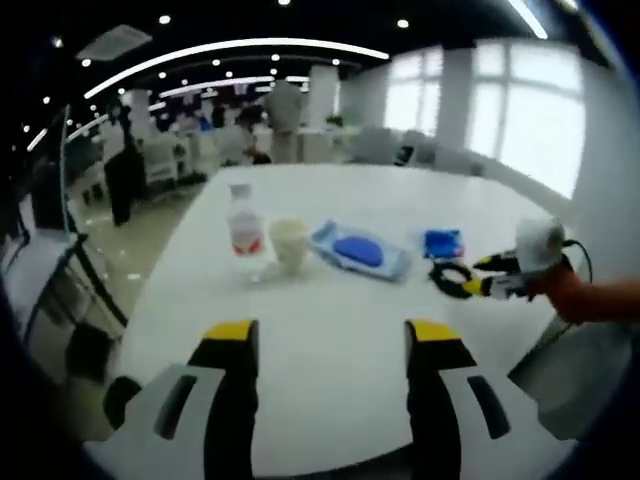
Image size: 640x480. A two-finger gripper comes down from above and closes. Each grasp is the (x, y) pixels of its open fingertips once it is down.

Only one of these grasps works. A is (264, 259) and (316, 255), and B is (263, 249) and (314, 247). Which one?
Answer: B

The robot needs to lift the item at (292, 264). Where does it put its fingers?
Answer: [[264, 242], [312, 241]]

